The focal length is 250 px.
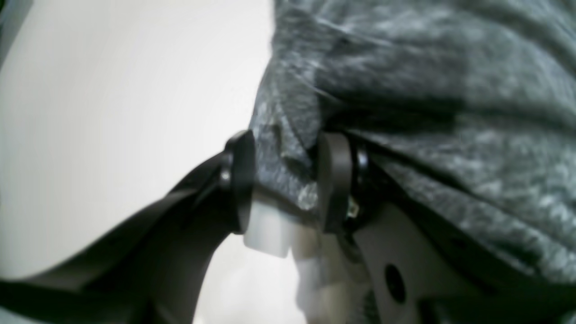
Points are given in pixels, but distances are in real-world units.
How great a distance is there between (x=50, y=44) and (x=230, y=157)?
24.2 centimetres

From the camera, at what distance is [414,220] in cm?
6.5

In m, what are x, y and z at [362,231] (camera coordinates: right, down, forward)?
(0.026, 0.025, 0.090)

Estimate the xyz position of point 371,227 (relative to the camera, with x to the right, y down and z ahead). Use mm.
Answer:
(27, 22, 84)

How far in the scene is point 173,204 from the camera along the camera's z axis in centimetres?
6.8

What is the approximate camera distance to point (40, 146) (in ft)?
0.753

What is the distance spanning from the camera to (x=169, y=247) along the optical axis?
2.52 inches

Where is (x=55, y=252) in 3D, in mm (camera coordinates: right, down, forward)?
(-231, 85, 234)

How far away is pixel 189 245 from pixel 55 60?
9.62 inches

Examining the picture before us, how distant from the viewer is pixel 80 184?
206 millimetres

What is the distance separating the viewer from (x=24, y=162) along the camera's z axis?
0.249 metres

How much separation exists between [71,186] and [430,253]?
27.3 centimetres

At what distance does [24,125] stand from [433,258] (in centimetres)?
35.8

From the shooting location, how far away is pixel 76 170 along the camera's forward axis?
206 mm

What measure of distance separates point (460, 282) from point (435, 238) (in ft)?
0.036

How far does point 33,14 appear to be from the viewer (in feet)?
0.696

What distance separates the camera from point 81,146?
200mm
